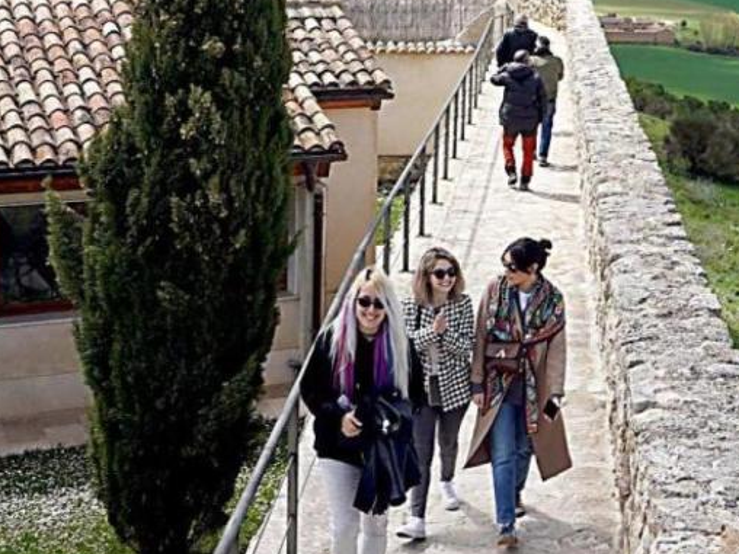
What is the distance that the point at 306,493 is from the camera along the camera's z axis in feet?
29.6

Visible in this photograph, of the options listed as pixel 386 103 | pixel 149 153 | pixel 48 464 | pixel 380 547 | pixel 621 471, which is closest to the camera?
pixel 380 547

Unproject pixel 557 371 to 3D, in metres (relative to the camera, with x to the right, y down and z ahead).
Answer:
(0.99, 0.50, 7.87)

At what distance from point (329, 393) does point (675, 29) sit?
2938 inches

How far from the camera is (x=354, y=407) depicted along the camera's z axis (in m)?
6.73

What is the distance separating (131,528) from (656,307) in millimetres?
4291

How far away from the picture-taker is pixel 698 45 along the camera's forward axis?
2971 inches

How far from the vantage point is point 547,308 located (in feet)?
25.6

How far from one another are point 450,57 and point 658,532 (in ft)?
69.8

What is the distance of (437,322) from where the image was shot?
25.1 feet

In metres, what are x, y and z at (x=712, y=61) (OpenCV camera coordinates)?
(16.18, -10.21, 70.63)

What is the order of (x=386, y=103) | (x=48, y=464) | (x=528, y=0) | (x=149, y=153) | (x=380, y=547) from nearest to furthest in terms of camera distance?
1. (x=380, y=547)
2. (x=149, y=153)
3. (x=48, y=464)
4. (x=386, y=103)
5. (x=528, y=0)

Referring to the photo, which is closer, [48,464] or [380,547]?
[380,547]

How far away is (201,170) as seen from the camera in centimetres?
1085

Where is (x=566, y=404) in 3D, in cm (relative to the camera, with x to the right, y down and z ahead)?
(135, 88, 1027)

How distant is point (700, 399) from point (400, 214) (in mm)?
11757

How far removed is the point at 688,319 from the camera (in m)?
8.90

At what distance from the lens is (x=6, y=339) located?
50.1ft

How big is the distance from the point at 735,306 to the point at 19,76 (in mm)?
7843

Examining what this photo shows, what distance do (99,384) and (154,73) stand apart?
7.48ft

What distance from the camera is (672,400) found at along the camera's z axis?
7.43 metres

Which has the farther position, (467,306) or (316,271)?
(316,271)

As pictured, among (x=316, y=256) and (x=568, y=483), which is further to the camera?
(x=316, y=256)
